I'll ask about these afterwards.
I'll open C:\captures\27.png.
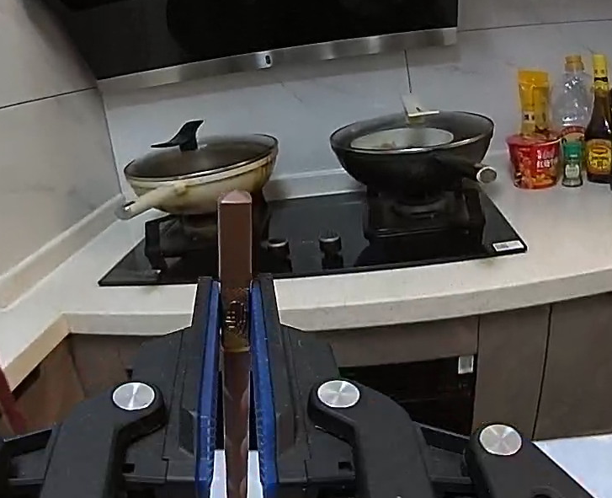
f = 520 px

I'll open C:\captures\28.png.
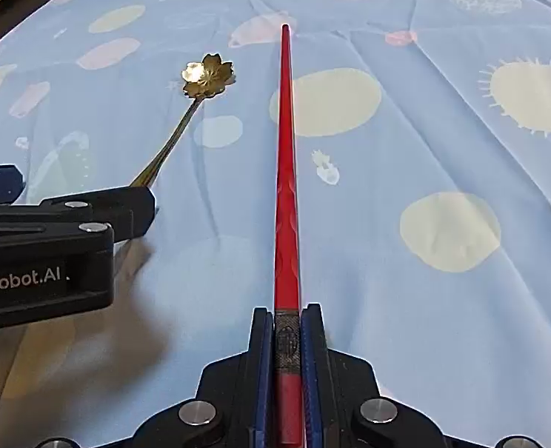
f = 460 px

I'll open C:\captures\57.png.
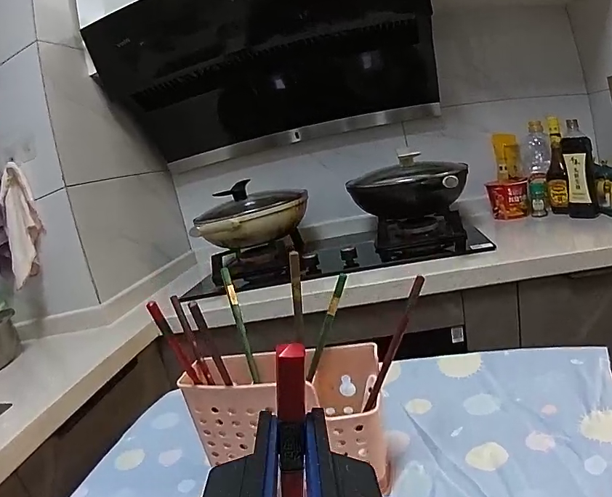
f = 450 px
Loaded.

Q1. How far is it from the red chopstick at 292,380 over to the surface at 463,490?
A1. around 355 millimetres

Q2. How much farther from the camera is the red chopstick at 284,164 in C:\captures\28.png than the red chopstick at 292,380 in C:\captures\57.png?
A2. 63 millimetres

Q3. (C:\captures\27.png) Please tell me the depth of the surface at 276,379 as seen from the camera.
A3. around 88 millimetres

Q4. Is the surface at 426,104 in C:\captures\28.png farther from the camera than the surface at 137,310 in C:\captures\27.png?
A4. nope

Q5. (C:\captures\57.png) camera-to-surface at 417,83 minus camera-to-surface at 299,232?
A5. around -229 millimetres

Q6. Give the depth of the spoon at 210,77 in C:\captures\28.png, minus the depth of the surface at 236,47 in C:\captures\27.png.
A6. -891 millimetres

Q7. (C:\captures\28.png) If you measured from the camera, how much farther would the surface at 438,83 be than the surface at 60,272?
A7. around 100 millimetres

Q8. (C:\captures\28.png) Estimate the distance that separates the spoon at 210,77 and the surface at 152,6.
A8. around 181 millimetres

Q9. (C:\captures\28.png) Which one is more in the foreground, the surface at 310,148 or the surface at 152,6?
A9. the surface at 310,148

